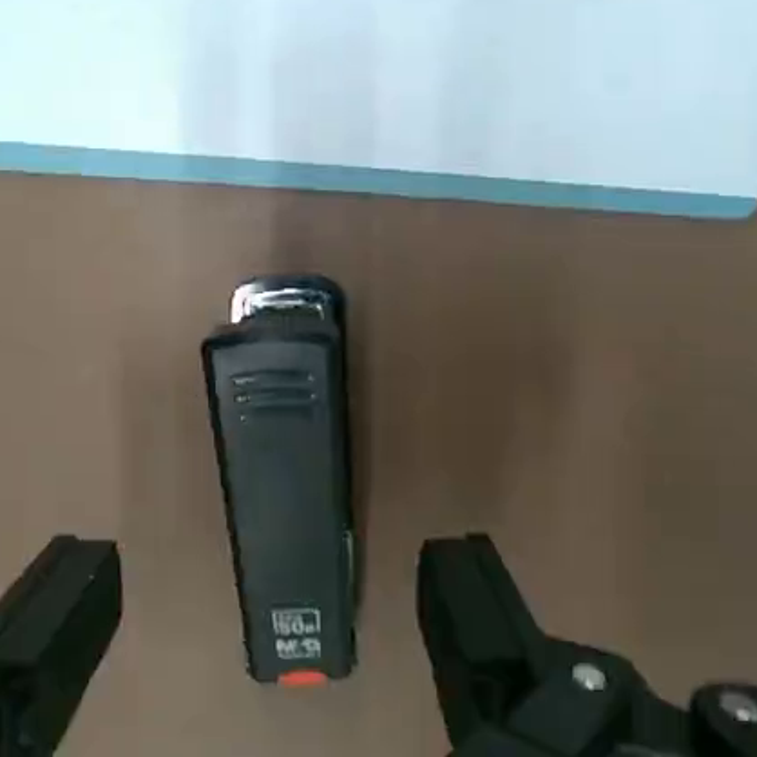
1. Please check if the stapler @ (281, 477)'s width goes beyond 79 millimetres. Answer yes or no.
no
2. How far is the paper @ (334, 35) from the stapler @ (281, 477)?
about 146 millimetres
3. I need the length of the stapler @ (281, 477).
about 126 millimetres
